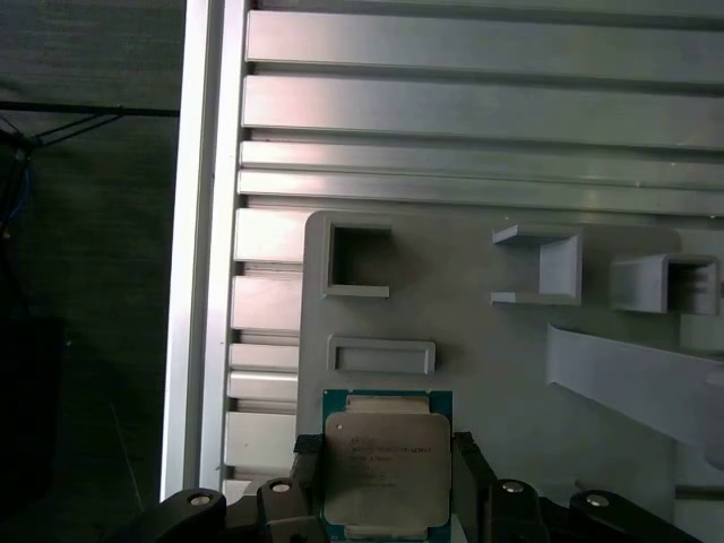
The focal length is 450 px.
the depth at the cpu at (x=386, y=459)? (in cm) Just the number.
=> 15.1
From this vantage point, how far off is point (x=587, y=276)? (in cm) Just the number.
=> 25.6
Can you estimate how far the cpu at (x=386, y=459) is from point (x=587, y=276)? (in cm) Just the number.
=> 17.2
